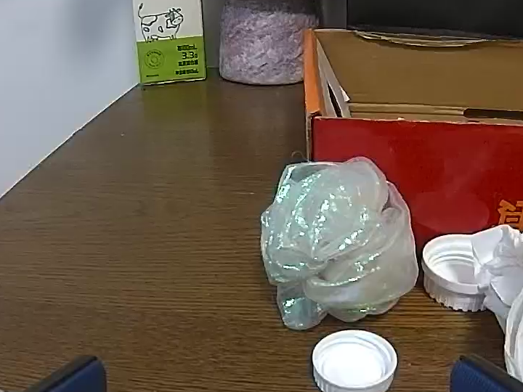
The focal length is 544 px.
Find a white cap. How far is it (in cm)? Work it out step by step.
Location: (354, 365)
Edge pixels: (312, 366), (397, 366)
Size in the image = 397 - 312 = 85 px
Physical size ≈ 3.1 cm
Distance from the camera = focal length * physical size / size in the image = 544 * 3.1 / 85 = 19.8 cm
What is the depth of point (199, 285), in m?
0.251
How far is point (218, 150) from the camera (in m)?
0.397
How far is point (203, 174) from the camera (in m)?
0.359
